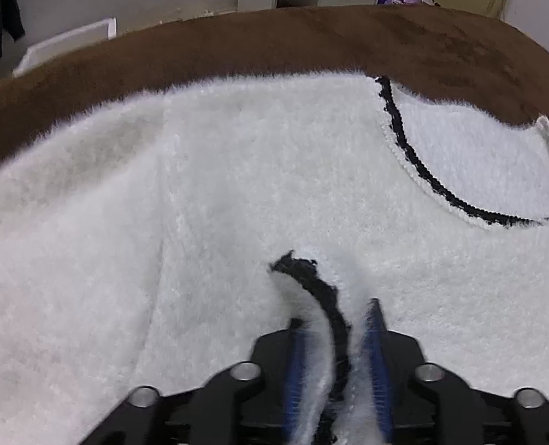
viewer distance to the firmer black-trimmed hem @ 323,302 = 4.5 inches
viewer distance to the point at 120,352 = 3.8 inches
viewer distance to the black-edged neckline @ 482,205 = 5.9 inches
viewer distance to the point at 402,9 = 12.0 inches
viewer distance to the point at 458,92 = 8.4 inches
